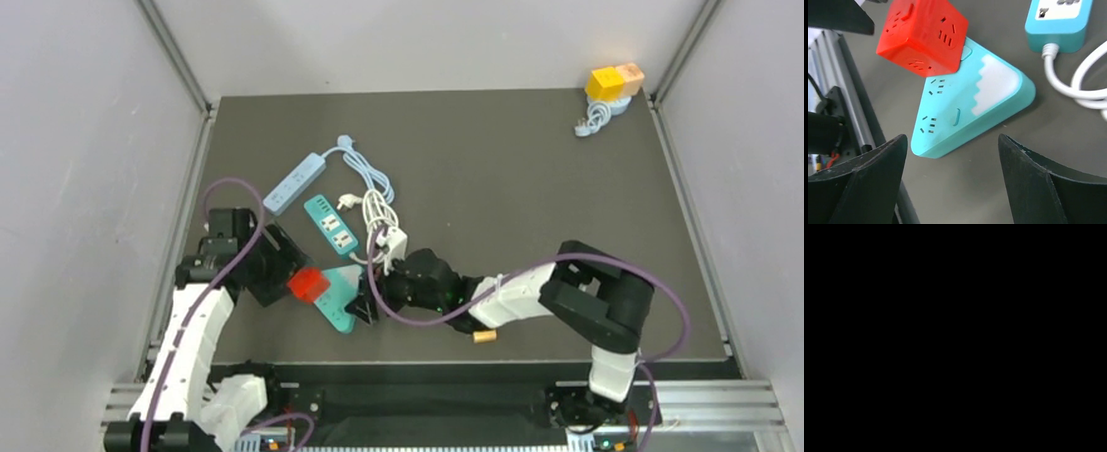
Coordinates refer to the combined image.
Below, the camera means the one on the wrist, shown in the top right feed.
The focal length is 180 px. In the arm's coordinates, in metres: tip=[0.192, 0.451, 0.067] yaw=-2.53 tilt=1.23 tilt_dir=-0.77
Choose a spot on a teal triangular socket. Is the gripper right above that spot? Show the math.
Teal triangular socket: pixel (971, 112)
Going straight down, the gripper lands at: (977, 146)
Gap right in the image: about 0.015 m (measured in the arm's xy plane; from this camera angle, the point appears left of the landing spot)
Gap up in the image: about 0.023 m
Image right, in the arm's axes = (cos(yaw), sin(yaw)) = (cos(-2.53), sin(-2.53)) = (-0.819, -0.574)
Image up, in the arm's axes = (-sin(yaw), cos(yaw)) = (0.574, -0.819)
Move = gap right * image right + gap up * image up = 0.015 * (-0.819, -0.574) + 0.023 * (0.574, -0.819) = (0.001, -0.027) m
Target = tip + move = (0.192, 0.451) + (0.001, -0.027) = (0.193, 0.424) m
Length of the move = sqrt(0.001^2 + (-0.027)^2) = 0.027 m
Lined up (within 0.02 m)? 0.027 >= 0.02, so no
